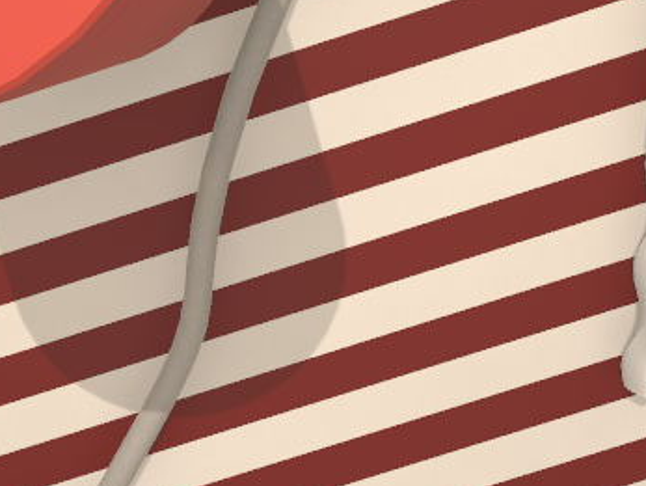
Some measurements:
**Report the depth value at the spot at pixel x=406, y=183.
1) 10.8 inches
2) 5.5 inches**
2

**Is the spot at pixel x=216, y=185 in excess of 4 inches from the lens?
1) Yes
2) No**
1

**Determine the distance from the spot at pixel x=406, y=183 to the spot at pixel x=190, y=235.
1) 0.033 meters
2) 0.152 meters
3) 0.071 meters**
1

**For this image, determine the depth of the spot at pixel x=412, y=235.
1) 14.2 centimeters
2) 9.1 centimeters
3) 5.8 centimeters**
1

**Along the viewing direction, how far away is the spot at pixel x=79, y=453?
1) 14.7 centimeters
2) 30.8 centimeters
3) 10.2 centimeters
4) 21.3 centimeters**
1

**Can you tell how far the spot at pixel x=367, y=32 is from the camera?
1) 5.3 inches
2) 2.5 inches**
1

